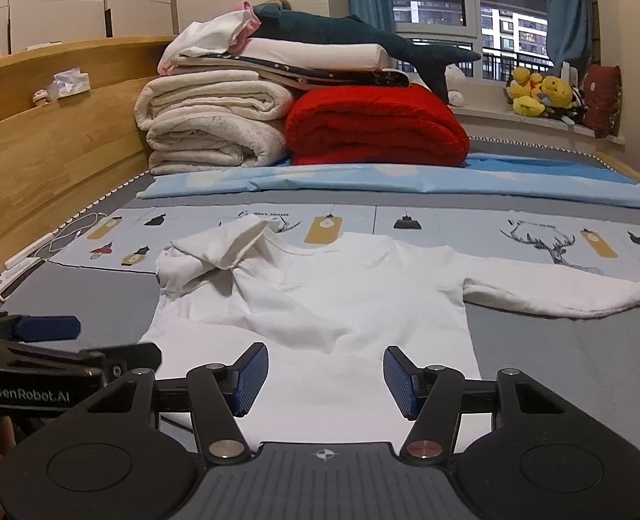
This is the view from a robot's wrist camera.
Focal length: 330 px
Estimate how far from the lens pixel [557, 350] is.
Roughly 336 millimetres from the viewpoint.
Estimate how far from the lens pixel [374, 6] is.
Roughly 1548 millimetres from the viewpoint.
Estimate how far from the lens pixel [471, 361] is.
Roughly 342 millimetres from the viewpoint.
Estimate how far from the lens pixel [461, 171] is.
Roughly 883 millimetres from the viewpoint.
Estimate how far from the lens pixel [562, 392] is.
Roughly 282 millimetres from the viewpoint.
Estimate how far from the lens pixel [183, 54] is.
Roughly 958 millimetres from the viewpoint.
